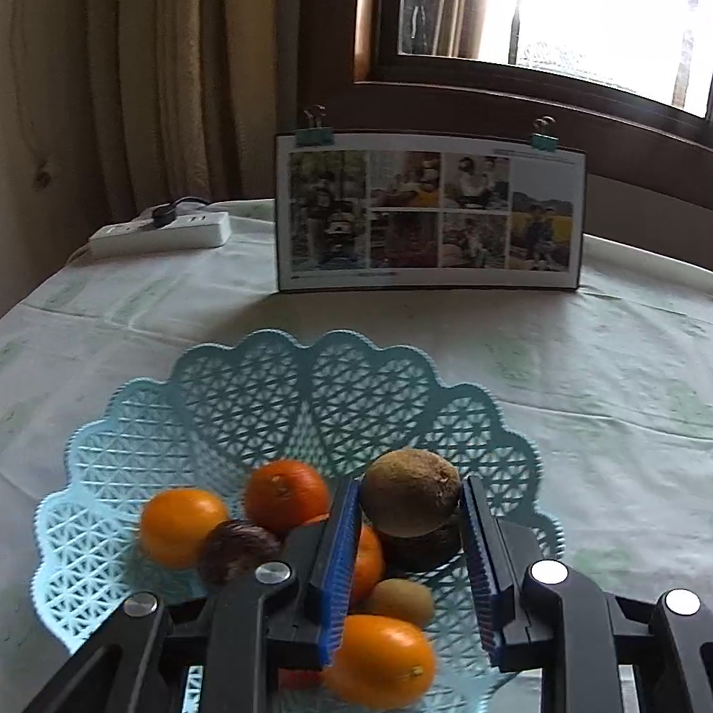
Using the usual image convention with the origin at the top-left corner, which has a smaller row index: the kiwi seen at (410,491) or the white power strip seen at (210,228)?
the white power strip

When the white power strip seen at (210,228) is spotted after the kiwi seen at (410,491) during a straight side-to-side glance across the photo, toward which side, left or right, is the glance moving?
left

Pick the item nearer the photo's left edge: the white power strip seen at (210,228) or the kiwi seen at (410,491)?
the white power strip

